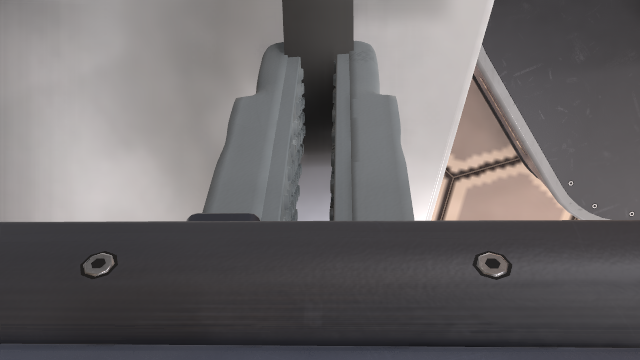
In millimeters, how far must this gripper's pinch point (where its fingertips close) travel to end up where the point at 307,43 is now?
15

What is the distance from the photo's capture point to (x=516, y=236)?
0.248 feet

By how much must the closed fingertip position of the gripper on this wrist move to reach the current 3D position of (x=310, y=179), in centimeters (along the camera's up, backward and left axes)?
(-3.0, -0.1, 0.3)

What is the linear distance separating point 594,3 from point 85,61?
0.699 m

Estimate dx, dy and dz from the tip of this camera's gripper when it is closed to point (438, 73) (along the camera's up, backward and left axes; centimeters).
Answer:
(0.7, -3.9, -4.1)

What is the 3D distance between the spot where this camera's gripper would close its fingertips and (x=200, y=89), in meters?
0.064

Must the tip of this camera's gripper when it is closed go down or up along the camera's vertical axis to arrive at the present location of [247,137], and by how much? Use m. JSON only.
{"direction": "down", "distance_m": 0.021}

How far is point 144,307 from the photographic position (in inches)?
2.69

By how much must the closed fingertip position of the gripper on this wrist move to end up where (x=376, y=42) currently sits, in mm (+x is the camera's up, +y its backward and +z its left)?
(18, -37, -19)

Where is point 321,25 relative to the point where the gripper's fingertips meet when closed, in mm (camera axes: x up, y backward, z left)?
(10, 15, 0)

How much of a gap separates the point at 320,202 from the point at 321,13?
0.054 metres

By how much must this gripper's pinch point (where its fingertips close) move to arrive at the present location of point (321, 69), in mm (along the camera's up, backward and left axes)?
(-1, 12, 0)

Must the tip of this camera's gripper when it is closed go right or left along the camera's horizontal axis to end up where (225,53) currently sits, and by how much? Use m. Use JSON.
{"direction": "left", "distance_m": 0.034}

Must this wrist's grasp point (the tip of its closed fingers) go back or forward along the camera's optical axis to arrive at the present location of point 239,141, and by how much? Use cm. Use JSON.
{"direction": "back", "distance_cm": 4.3}

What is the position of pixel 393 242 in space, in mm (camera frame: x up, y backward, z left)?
(-8, -75, -10)

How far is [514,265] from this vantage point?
2.82 inches

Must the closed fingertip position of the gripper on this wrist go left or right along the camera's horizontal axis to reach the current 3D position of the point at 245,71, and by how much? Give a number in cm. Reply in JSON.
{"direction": "left", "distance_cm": 2.7}

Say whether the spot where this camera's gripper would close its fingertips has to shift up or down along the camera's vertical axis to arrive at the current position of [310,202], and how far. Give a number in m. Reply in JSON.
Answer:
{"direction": "down", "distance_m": 0.037}

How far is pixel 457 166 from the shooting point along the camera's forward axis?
3.502ft

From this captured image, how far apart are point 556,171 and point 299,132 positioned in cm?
74.2
